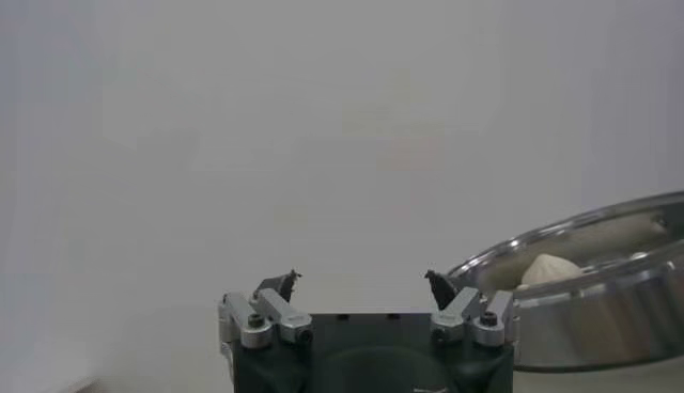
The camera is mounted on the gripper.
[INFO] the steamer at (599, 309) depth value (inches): 10.5
